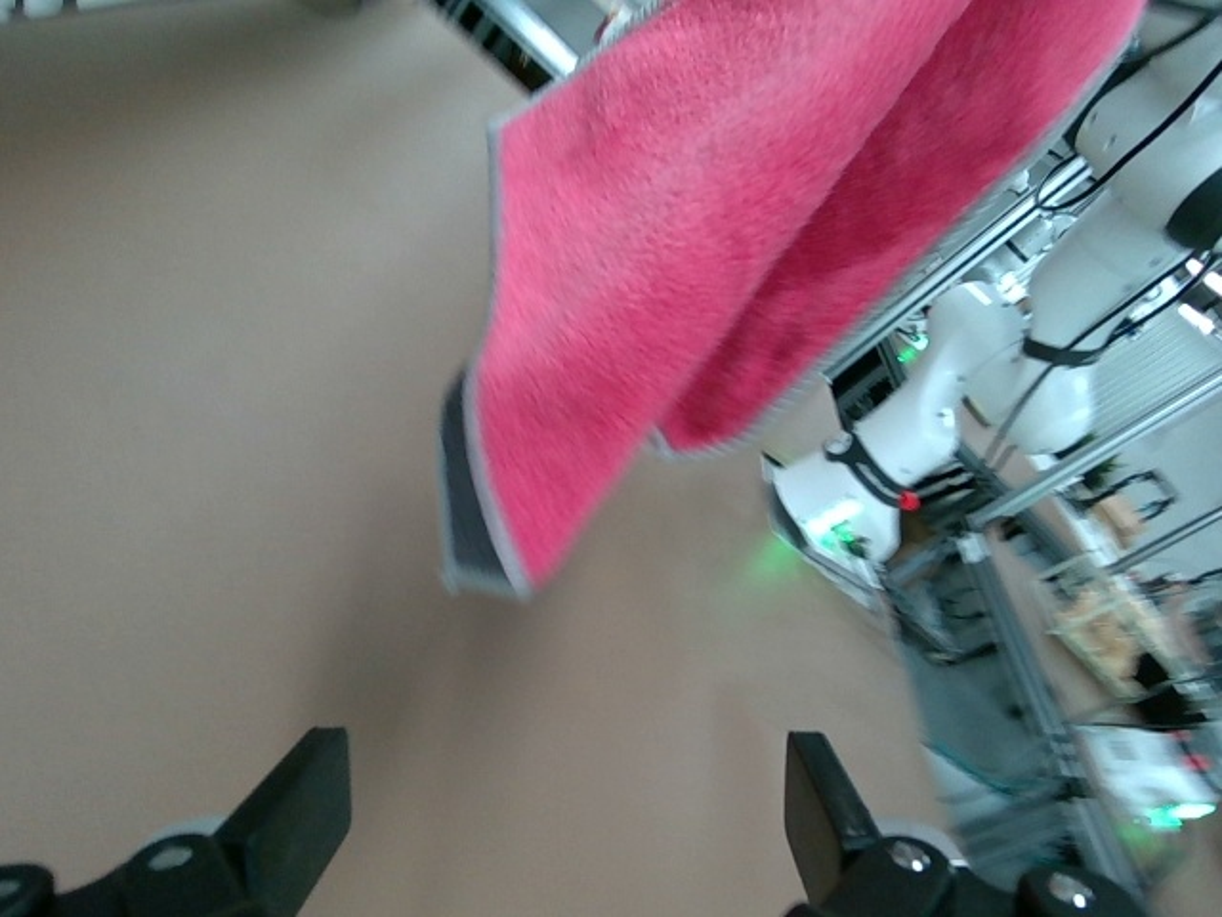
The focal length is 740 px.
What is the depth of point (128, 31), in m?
0.727
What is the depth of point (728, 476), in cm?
105.0
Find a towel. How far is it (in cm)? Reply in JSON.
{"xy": [732, 180], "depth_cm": 25.1}
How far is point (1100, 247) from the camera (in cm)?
76.9
